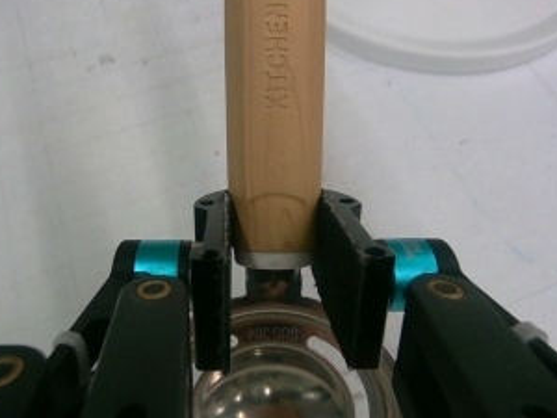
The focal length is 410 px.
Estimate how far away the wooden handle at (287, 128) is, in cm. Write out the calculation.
Physical span ≈ 2.3 cm
Edges: (227, 128), (322, 128)
Apparent span = 322 - 227 = 95 px
Depth = focal length · physical span / apparent span = 410 · 2.3 / 95 = 9.9 cm
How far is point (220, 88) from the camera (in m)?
0.21
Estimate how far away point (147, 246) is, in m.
0.08
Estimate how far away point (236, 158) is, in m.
0.10
